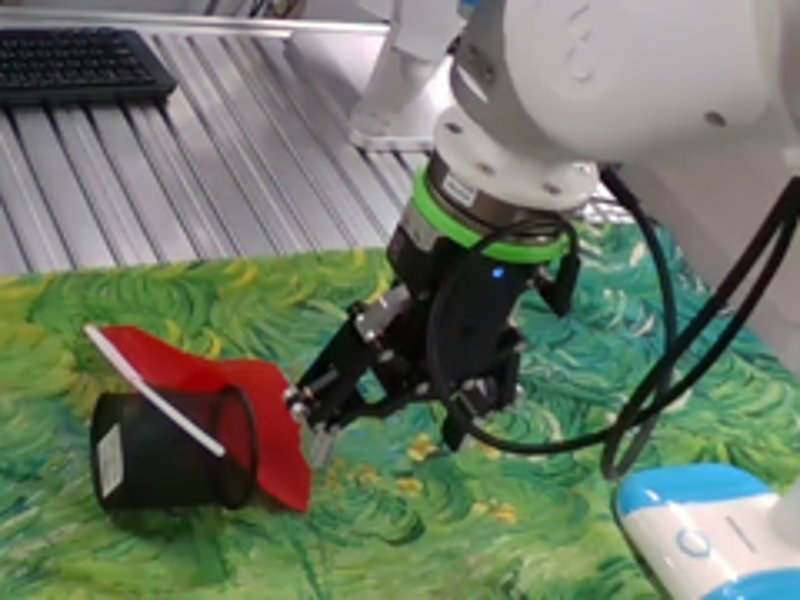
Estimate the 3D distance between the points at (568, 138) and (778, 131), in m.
0.081
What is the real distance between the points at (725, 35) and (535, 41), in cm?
8.1
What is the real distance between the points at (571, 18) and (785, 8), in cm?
8.5
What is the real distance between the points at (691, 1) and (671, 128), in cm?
4.7
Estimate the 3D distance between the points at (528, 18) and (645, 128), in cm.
6.3
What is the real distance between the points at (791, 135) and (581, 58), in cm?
8.0
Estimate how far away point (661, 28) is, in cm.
52.7
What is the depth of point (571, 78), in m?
0.560
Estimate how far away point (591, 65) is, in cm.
55.1
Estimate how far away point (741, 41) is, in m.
0.506
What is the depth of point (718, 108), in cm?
52.2
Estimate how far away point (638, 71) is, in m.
0.537
